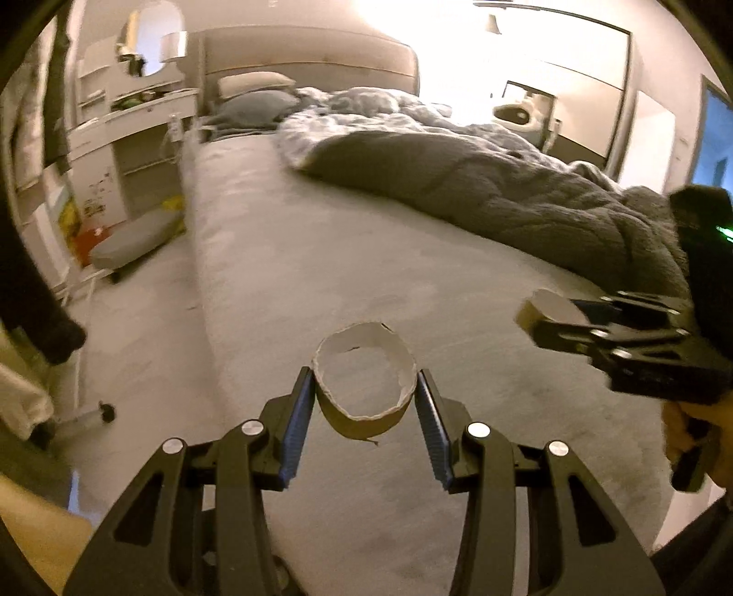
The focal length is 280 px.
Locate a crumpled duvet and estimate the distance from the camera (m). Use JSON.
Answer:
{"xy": [366, 109], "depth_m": 1.142}

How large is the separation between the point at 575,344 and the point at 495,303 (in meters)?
0.128

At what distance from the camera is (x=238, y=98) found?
0.850 metres

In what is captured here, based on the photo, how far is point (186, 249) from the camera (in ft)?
3.295

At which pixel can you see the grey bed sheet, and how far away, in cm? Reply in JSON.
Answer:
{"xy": [366, 256], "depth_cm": 29.1}

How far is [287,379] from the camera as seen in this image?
7.27 inches

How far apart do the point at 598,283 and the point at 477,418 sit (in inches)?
11.81

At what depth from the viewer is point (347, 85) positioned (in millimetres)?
1353

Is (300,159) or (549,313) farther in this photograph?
(300,159)

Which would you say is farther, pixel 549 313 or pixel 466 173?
pixel 466 173

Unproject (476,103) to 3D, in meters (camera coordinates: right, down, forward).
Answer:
(0.887, -1.573, 1.679)

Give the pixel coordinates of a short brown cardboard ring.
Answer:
(361,420)

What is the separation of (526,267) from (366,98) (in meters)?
1.269

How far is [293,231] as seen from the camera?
0.320 metres

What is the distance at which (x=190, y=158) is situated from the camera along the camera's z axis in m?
0.794

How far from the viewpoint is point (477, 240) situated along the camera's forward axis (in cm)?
34.2

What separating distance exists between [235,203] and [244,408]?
324 mm

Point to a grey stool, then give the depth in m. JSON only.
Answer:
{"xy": [133, 242], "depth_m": 0.857}

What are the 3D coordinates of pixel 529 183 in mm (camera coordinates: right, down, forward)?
(280, -204, 388)

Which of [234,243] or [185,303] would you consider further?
[185,303]

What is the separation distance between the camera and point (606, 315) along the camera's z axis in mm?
148
